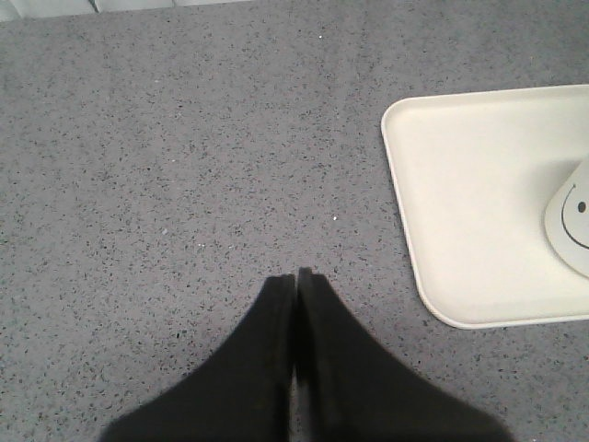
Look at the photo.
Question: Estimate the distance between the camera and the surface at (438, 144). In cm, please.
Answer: Roughly 41.9 centimetres.

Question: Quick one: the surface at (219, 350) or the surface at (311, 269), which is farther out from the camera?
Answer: The surface at (311, 269).

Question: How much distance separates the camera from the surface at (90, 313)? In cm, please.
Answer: Roughly 34.7 centimetres.

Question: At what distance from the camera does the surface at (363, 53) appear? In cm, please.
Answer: Roughly 48.9 centimetres.

